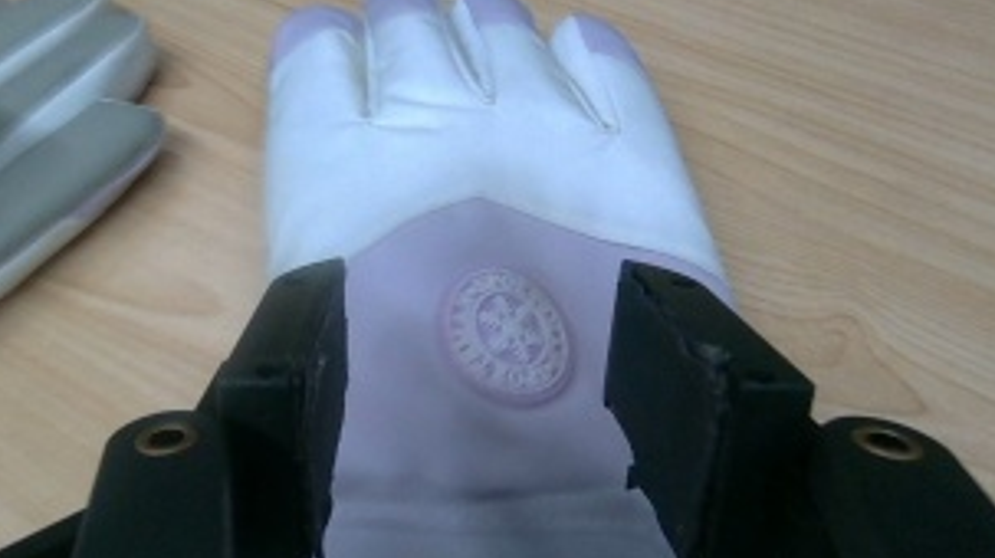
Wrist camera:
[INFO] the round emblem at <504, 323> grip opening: 2.5cm
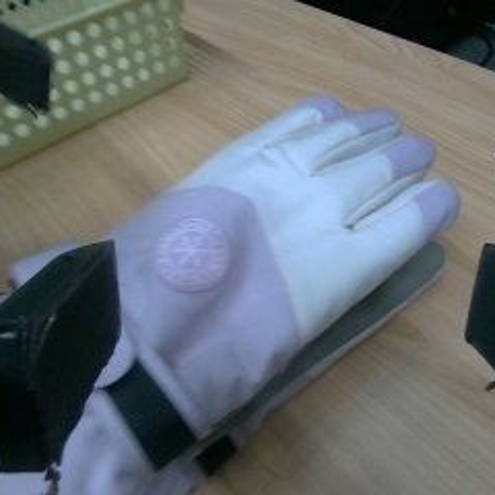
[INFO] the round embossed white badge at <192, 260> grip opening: 2.7cm
